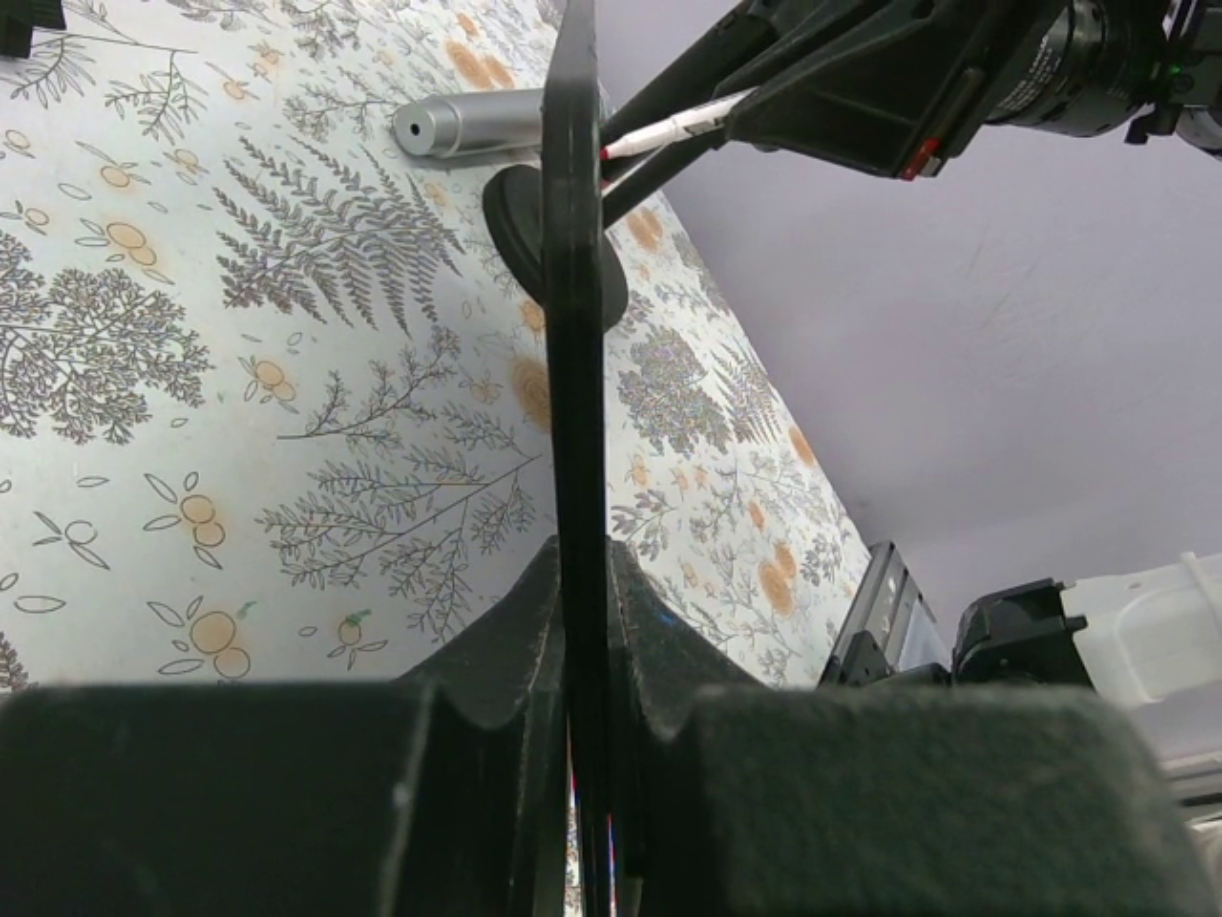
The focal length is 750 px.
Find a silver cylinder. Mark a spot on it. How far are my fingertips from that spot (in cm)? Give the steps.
Where the fingertips would meet: at (589, 556), depth ≈ 14.9 cm
Silver cylinder: at (468, 123), depth ≈ 40.2 cm
Ahead = object depth − fingertip depth = 40.2 − 14.9 = 25.3 cm
Right of the fingertips ≈ -6.7 cm
Down from the fingertips ≈ -20.3 cm
Straight-line distance = √(ahead² + right² + down²) = √(25.3² + (-6.7)² + (-20.3)²) = 33.1 cm
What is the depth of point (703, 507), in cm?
47.2
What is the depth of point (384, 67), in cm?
41.3
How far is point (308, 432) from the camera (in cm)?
25.9
